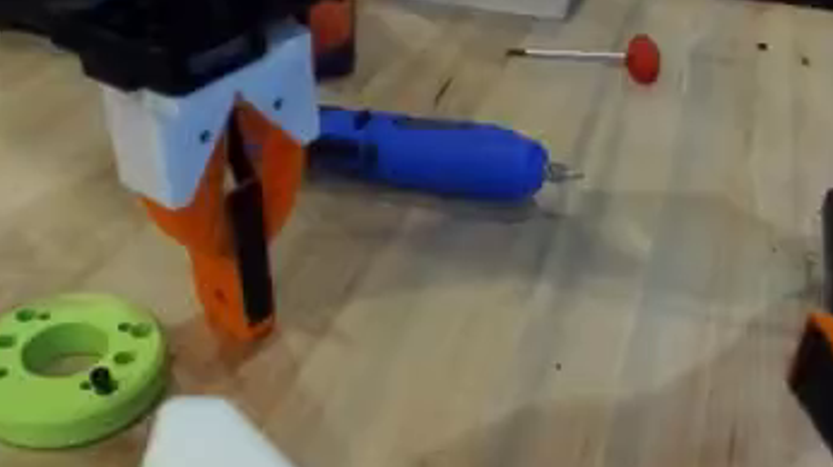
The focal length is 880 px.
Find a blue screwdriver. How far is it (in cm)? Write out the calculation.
Pixel: (441, 157)
Opposite edges: (440, 193), (448, 121)
Size in pixels = sqrt((448 - 440)^2 + (193 - 121)^2) = 72 px
Physical size ≈ 4.4 cm
Distance = focal length * physical size / size in pixels = 880 * 4.4 / 72 = 53.8 cm
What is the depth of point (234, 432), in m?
0.140
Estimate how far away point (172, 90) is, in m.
0.314
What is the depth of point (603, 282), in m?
0.490
